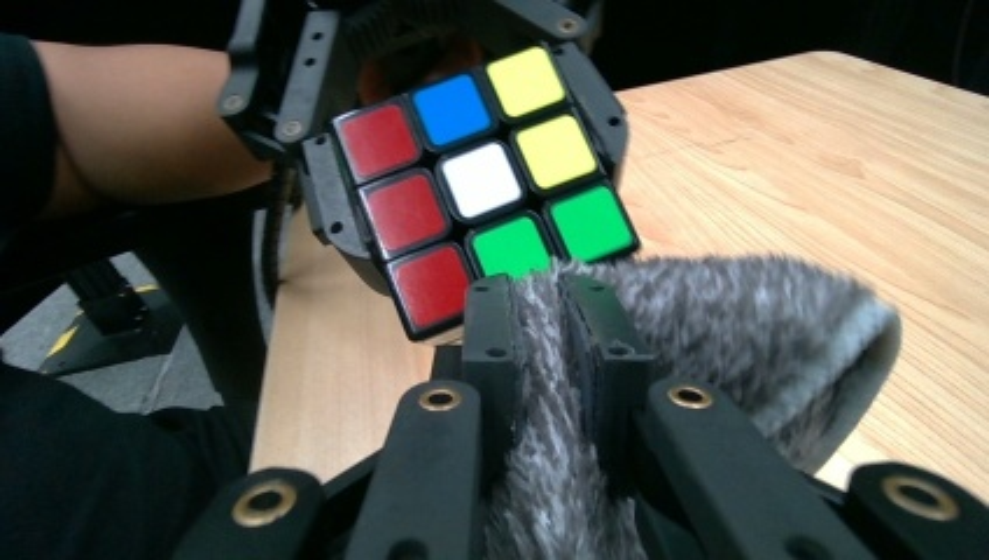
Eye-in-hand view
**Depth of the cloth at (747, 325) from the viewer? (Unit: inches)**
3.2

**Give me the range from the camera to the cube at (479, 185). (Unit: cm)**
12.4

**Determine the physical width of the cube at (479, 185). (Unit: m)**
0.016

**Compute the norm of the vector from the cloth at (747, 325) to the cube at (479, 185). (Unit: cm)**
6.9

